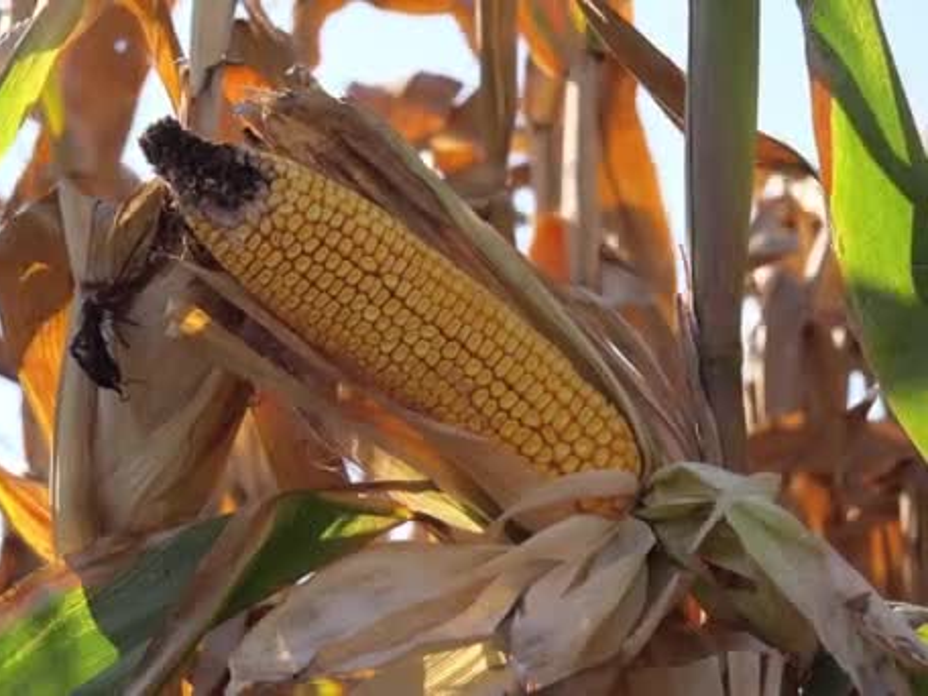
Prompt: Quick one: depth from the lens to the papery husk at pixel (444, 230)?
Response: ~97 cm

